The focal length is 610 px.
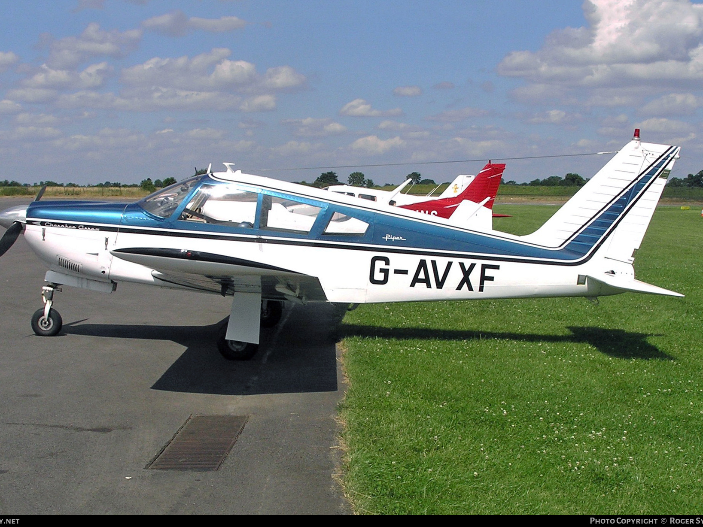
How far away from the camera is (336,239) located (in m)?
7.81

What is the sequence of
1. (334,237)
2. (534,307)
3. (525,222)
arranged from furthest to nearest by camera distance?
(525,222), (534,307), (334,237)

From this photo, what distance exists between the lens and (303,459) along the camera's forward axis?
5049 millimetres

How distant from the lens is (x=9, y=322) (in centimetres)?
921

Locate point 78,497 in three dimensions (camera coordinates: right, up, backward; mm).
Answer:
(-1936, -1657, -4265)

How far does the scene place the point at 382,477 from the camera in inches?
183

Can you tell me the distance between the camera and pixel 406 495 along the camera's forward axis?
14.4 feet

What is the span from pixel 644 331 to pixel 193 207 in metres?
7.34

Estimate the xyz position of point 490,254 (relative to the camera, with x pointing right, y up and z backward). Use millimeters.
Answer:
(1838, 117, -8071)

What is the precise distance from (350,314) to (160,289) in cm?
440

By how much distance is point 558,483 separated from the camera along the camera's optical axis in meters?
4.66

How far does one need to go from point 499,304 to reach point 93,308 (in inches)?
299

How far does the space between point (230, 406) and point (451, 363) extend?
9.43ft

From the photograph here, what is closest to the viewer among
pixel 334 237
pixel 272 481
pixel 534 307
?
pixel 272 481

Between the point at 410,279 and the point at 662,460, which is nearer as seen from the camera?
the point at 662,460

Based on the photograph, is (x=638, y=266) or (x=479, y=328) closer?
(x=479, y=328)

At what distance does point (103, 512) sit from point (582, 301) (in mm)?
10632

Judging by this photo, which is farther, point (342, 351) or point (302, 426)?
point (342, 351)

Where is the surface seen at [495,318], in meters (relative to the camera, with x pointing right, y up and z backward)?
(2.51, -0.96, -10.64)

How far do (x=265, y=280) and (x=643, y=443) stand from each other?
4222 mm

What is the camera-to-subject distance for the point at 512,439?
545 cm

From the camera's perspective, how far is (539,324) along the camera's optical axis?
10.2m

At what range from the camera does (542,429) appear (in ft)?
18.7
